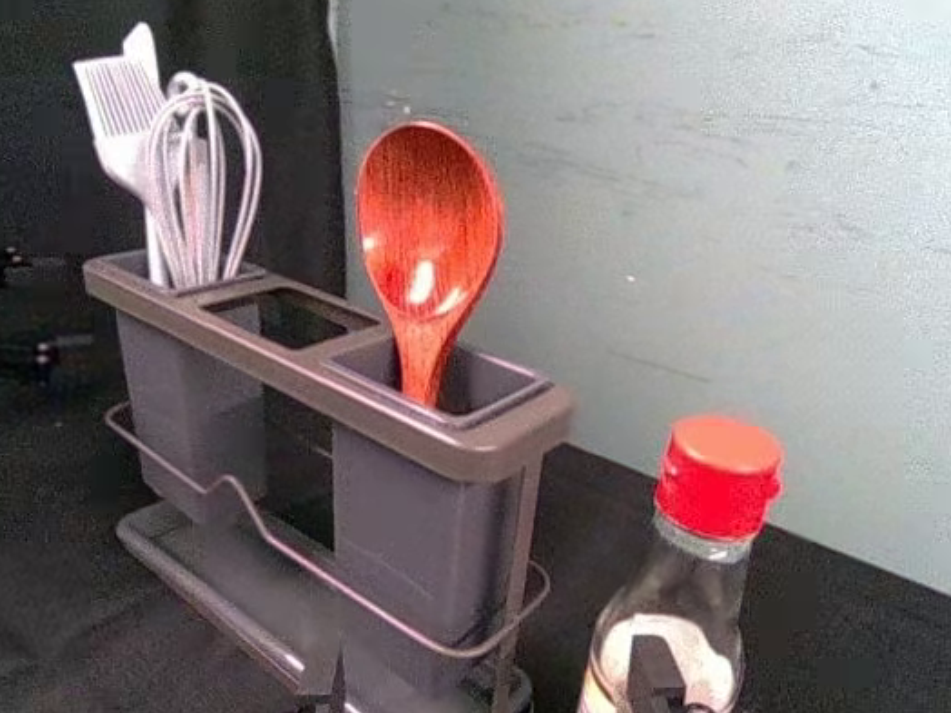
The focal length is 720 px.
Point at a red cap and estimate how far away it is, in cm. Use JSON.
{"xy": [719, 487], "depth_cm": 18.3}
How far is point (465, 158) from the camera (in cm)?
23.5
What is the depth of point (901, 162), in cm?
58.9
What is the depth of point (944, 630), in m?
0.375
